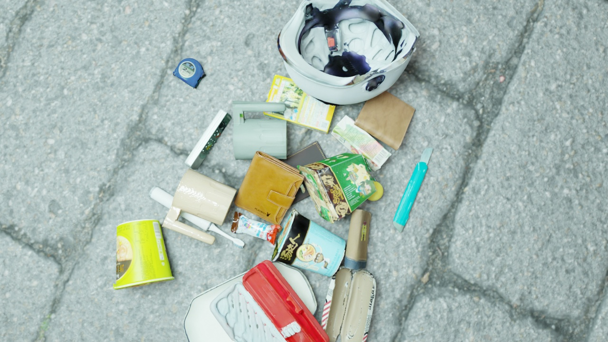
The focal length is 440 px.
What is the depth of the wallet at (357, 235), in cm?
85.0
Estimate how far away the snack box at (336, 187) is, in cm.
83.6
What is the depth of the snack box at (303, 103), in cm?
89.9
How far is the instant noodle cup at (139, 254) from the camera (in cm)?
85.4
